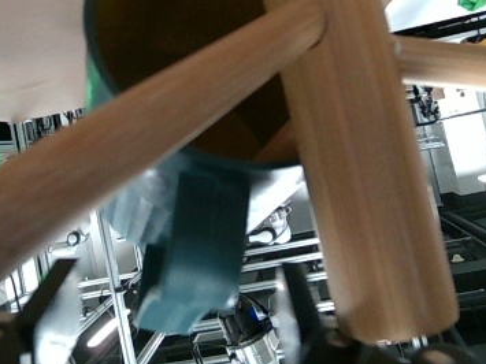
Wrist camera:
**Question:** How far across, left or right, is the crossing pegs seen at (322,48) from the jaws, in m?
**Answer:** 0.033 meters right, approximately.

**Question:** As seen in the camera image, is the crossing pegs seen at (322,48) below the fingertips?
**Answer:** No.

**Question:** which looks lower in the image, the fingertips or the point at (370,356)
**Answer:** The point at (370,356) is lower in the image.

